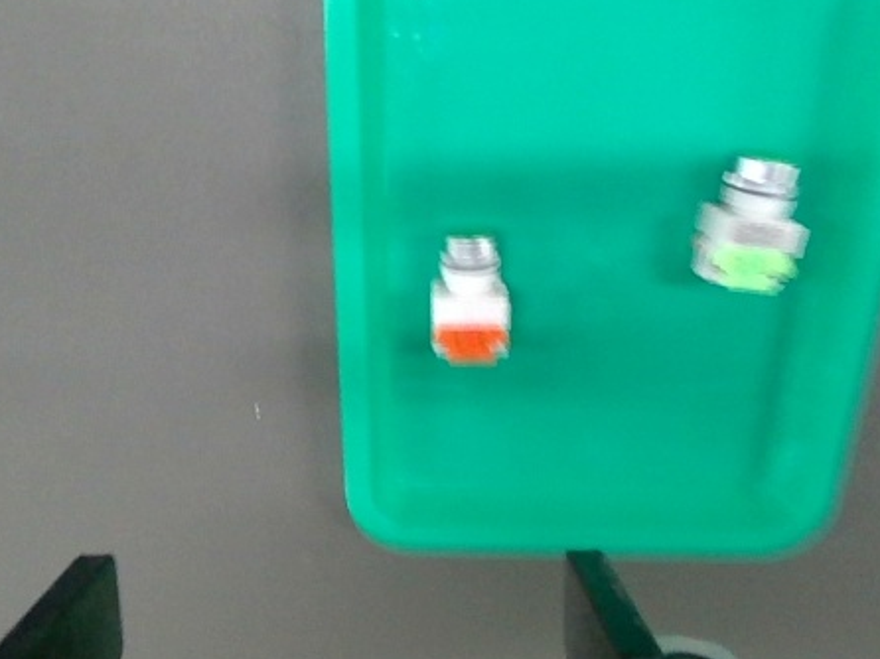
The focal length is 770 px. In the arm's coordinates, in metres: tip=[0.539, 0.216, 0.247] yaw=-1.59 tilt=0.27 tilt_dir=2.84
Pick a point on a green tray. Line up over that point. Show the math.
Green tray: pixel (407, 129)
Where the gripper would land: (407, 273)
Gap right in the picture ~ 0.002 m
Gap up in the picture ~ 0.073 m
Picture right, in the arm's axes = (cos(yaw), sin(yaw)) = (cos(-1.59), sin(-1.59)) = (-0.019, -1.000)
Picture up, in the arm's axes = (-sin(yaw), cos(yaw)) = (1.000, -0.019)
Move = gap right * picture right + gap up * picture up = 0.002 * (-0.019, -1.000) + 0.073 * (1.000, -0.019) = (0.073, -0.003) m
Target = tip + move = (0.539, 0.216) + (0.073, -0.003) = (0.612, 0.213) m
Length of the move = sqrt(0.073**2 + (-0.003)**2) = 0.073 m
Lined up before the move (within 0.02 m)? 0.073 >= 0.02, so no
